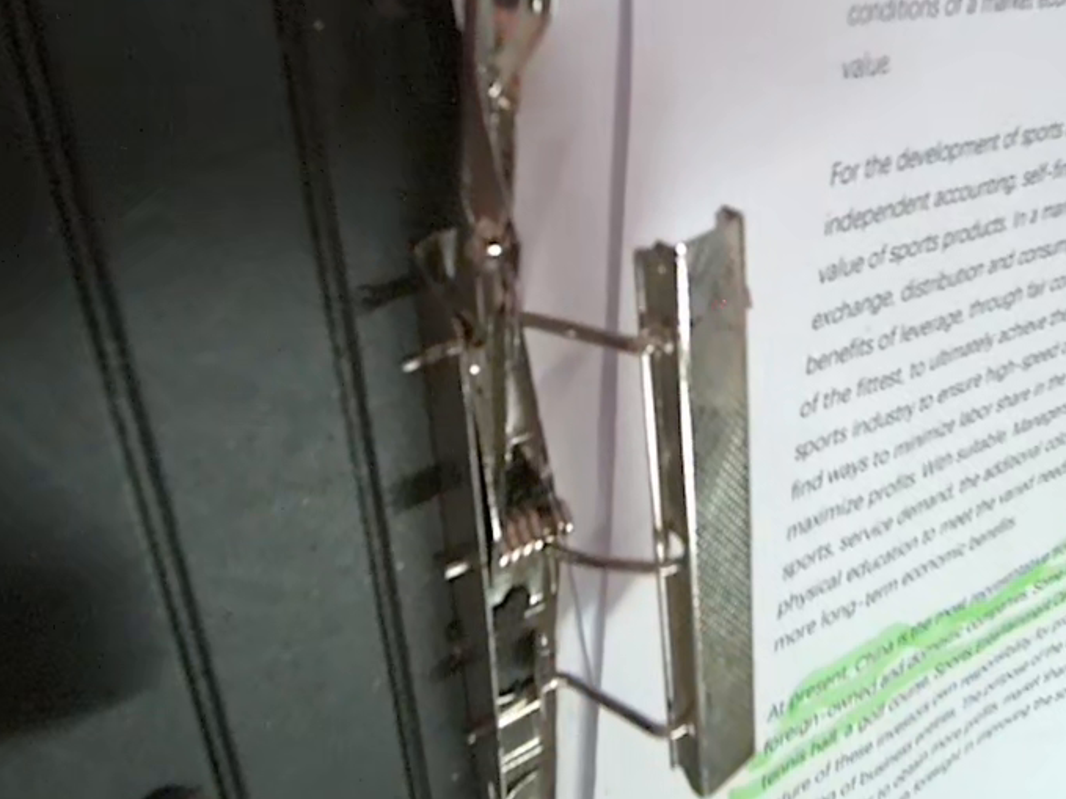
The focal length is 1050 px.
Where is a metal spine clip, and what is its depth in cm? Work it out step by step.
Pixel: (514, 559)
Endpoints: (431, 399), (747, 393)
Apparent size = √((747 - 431)² + (399 - 393)²) = 316 px
Real size ≈ 3.4 cm
Depth = focal length × real size / apparent size = 1050 × 3.4 / 316 = 11.3 cm
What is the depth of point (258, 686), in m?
0.111
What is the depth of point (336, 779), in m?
0.121
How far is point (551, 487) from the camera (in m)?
0.122
